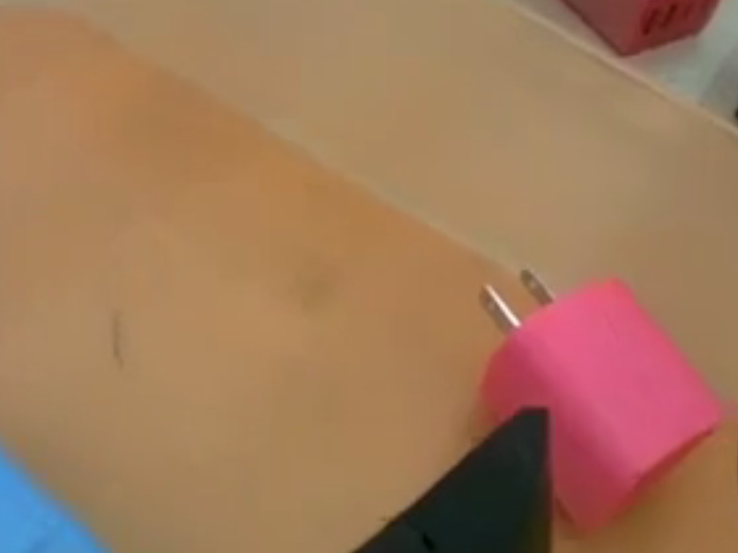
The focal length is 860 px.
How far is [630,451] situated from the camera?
15.8 centimetres

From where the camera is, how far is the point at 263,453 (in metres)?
0.185

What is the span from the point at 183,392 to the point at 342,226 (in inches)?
2.28

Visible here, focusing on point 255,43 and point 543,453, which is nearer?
point 543,453

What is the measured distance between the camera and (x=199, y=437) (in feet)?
0.609

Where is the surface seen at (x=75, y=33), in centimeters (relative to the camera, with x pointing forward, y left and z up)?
(25.1, 7.6, 6.5)

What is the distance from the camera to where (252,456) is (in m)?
0.184

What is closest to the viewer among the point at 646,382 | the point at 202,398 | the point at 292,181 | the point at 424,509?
the point at 424,509

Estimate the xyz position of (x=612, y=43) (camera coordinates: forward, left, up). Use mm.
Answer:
(280, -82, 79)

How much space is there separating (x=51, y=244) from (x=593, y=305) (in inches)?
4.75

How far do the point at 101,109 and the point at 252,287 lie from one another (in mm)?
65

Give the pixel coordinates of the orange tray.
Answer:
(56, 199)

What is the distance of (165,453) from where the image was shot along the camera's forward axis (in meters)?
0.183

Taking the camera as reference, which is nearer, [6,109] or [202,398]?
[202,398]

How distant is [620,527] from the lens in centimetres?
18.2

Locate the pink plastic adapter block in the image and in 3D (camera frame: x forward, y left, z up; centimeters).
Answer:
(601,403), at (16.2, -4.5, -2.5)

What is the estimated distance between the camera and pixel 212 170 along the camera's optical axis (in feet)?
0.749

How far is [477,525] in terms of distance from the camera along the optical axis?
7.3 centimetres
